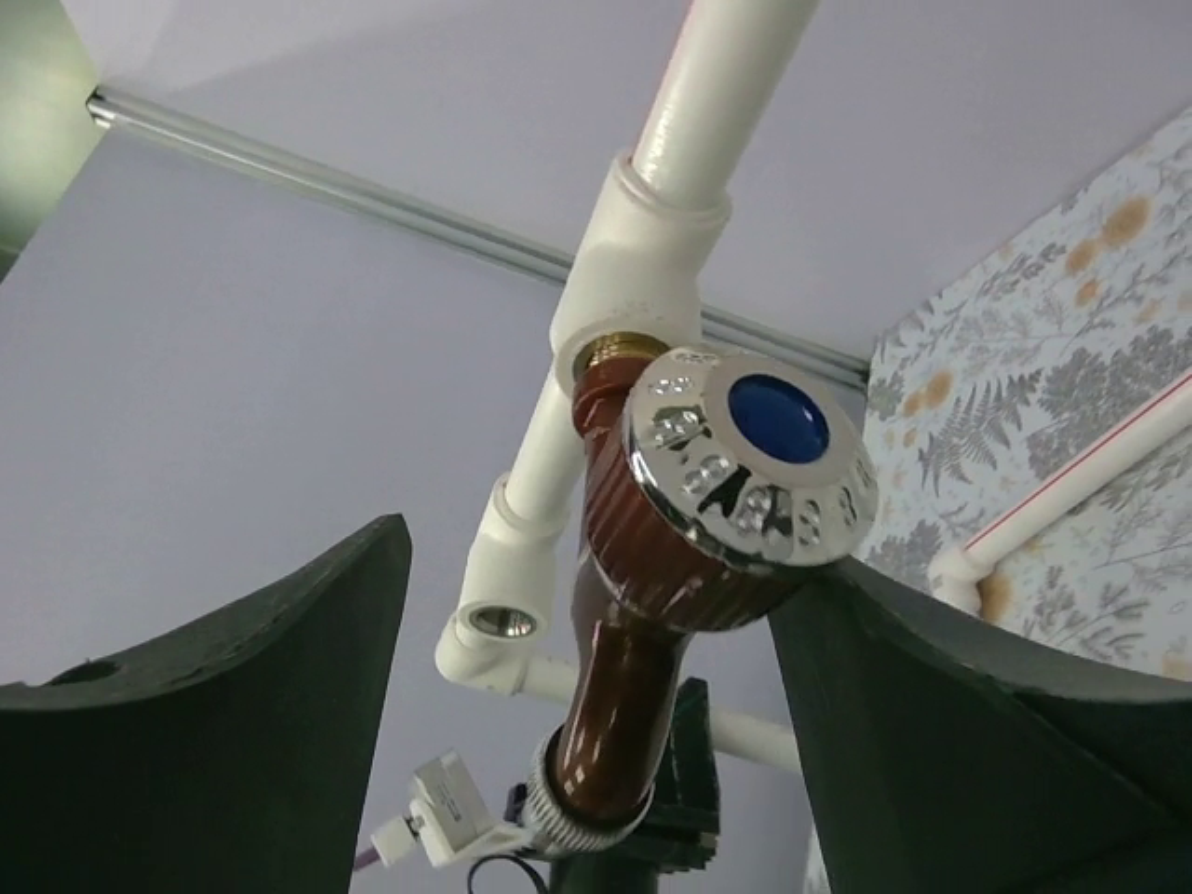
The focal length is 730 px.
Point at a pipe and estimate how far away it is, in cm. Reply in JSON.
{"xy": [734, 47], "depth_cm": 15.2}
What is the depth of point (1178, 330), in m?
0.475
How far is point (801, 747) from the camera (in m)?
0.124
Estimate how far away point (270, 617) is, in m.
0.093
